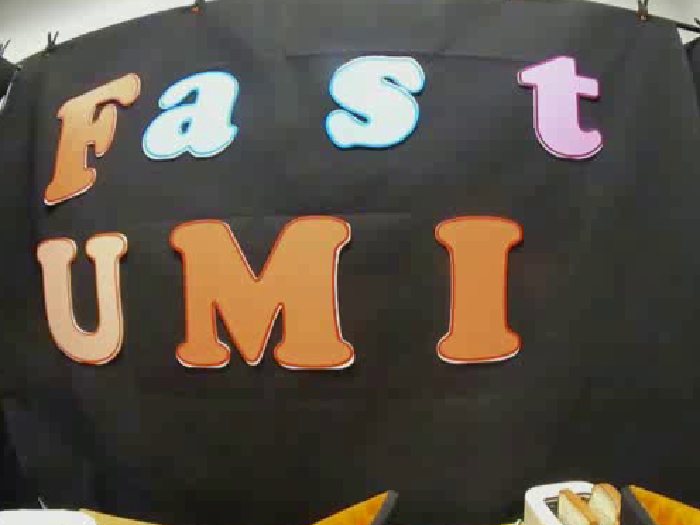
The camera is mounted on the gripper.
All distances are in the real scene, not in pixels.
Q: What distance separates the spot at <630, 288> from the spot at <632, 384>?
A: It's about 9.0 inches.
Q: Could you work out the distance between the spot at <177, 332> and the spot at <669, 271>?
A: Roughly 40.0 inches in a straight line.
Q: What is the depth value of the spot at <637, 342>?
A: Close to 29.2 inches.
Q: How far away from the viewer does the spot at <669, 271> sit?
A: 29.4 inches from the camera.
Q: Distance from camera to the spot at <177, 332>: does it exceed 14 inches? Yes or no?
A: yes
Q: what is distance of the spot at <632, 384> to the camera
A: It's roughly 29.0 inches from the lens.
